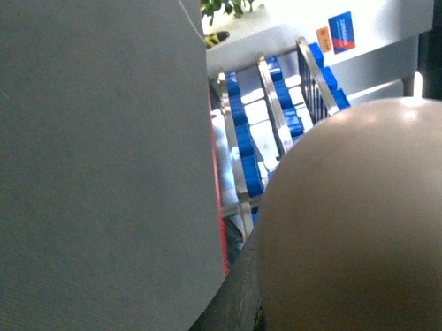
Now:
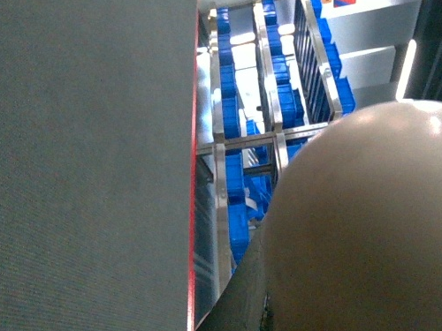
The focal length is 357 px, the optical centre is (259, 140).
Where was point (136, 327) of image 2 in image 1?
out of view
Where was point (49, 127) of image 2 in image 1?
[111, 259]
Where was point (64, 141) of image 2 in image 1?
[122, 267]
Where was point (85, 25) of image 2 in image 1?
[126, 160]
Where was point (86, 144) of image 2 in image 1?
[138, 263]
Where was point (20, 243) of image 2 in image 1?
out of view
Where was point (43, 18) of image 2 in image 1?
[98, 169]
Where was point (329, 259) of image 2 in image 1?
on the gripper
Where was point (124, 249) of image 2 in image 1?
out of view
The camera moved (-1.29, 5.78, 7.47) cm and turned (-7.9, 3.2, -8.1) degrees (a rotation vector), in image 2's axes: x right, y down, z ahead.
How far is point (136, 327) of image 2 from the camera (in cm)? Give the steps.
Match in image 1: out of view, so can't triangulate
Depth by eye ~ 35.7 cm
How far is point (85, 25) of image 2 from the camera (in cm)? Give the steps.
Match in image 1: (126, 160)
Lens distortion: small
Corrected for the turn = (126, 160) rotated by (7.9, -3.2, 8.1) degrees = (104, 90)
Parallax in y = 90 - 25 = 65 px
Pixels from centre = 90 - 140 = -50 px
Depth = (focal length * move down - pixels from centre * move ahead) / parallax = (357 * 5.78 - (-50) * 7.47) / 65 = (2063.46 - (-373.5)) / 65 = 2436.96 / 65 = 37.5 cm
